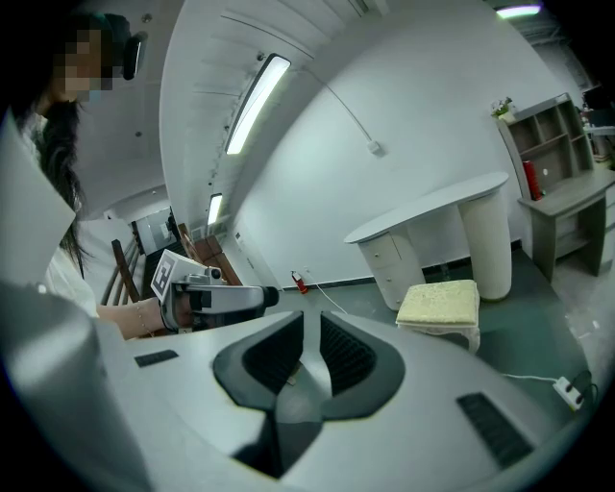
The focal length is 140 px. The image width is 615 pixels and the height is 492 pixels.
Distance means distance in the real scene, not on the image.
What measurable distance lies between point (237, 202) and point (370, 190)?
261.2 cm

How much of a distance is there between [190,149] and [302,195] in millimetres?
1587

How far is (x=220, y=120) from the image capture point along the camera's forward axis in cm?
123.8

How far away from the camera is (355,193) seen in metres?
1.311

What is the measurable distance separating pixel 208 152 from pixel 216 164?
0.312 m

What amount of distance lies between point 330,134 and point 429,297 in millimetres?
1496

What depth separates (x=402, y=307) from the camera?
0.611 meters

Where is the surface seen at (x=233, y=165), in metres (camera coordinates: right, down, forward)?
(-1.262, -1.299, 2.110)

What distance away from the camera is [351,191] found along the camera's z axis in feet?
4.346

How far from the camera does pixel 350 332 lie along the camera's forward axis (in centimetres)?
7.4

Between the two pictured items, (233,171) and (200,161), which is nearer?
(200,161)

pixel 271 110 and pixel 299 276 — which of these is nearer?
pixel 271 110

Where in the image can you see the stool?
(440, 303)

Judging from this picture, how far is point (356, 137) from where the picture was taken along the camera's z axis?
107.9 cm

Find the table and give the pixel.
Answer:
(428, 207)

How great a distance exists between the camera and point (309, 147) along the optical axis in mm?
1372

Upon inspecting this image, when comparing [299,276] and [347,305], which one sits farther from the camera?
[299,276]

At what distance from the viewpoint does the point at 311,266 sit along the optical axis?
7.058ft

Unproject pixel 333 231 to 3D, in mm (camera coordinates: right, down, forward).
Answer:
(282, -140, 1651)
